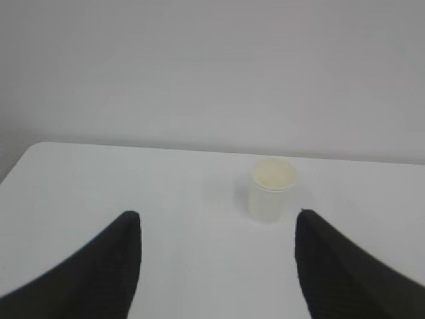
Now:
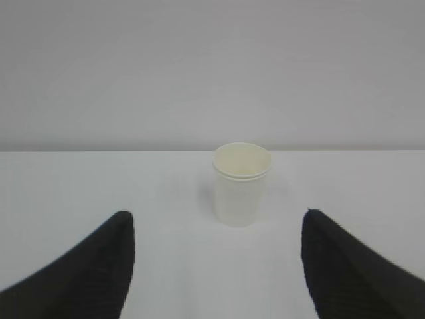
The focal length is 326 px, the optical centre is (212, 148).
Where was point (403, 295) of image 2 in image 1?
on the gripper
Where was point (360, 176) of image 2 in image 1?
[374, 189]
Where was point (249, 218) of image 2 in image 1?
[274, 218]
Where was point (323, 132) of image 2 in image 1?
[347, 145]
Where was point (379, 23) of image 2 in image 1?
[405, 60]
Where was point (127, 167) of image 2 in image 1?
[177, 164]
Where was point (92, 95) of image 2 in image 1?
[153, 102]
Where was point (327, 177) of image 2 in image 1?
[345, 187]
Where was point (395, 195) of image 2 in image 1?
[402, 208]
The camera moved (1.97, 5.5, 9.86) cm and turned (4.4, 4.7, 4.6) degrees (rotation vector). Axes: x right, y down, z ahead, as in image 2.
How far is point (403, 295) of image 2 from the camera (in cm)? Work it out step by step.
Match in image 1: it moves with the camera, so can't triangulate
Estimated depth ≈ 7.0 cm
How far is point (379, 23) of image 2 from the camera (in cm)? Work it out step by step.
Match in image 1: (405, 60)
Lens distortion: small
With the camera's turn undone = (405, 60) rotated by (-4.4, -4.7, -4.6) degrees = (361, 76)
Disparity in y = 76 - 23 = 53 px
Pixels from centre = 76 - 148 = -72 px
Depth = (focal length * move down - pixels from centre * move ahead) / disparity = (326 * 5.5 - (-72) * 9.86) / 53 = (1793 - (-709.92)) / 53 = 2502.92 / 53 = 47.2 cm
